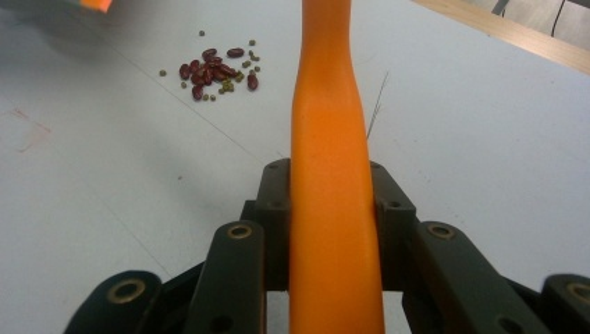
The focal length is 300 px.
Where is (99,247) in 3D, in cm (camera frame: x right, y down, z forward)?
(-11.6, 4.8, 17.8)

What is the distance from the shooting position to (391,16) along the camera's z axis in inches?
13.65

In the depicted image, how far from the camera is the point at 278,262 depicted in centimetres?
7.9

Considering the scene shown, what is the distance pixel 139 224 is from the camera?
0.188 meters

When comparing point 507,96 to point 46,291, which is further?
point 507,96

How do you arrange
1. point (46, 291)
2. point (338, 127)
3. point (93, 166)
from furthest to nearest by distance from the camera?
point (93, 166), point (46, 291), point (338, 127)

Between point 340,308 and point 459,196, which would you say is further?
point 459,196

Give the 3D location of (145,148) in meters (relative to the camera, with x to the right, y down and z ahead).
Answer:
(-0.109, -0.013, 0.220)

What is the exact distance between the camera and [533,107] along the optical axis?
0.276 meters

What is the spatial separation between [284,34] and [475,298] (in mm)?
307

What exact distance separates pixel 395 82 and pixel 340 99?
20.2cm

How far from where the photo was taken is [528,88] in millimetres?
290

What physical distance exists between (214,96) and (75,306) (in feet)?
0.553

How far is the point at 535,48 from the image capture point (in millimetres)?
377

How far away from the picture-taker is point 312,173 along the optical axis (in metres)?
0.087

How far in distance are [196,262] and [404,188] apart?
0.484 feet

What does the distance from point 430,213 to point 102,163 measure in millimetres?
230

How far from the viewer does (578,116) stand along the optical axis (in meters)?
0.273

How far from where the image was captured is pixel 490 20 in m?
0.404

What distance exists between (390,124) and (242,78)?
0.438 feet

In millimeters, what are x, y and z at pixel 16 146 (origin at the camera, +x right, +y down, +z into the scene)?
(-197, -14, 212)

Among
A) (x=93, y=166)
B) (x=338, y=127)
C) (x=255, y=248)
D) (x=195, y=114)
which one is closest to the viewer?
(x=255, y=248)

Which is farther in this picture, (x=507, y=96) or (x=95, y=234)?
(x=507, y=96)
